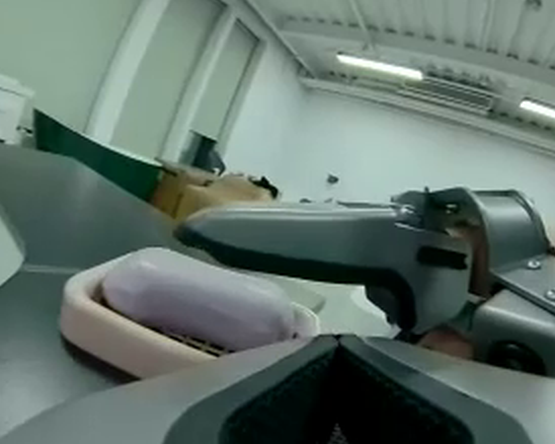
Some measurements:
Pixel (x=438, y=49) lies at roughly 295 centimeters from the camera.
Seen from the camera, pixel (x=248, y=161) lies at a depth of 483 centimeters.
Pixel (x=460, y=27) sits 250 centimeters from the camera.
